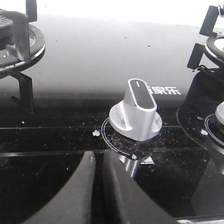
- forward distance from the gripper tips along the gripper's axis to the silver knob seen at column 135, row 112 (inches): 2.2
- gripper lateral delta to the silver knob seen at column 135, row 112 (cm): right by 2.6
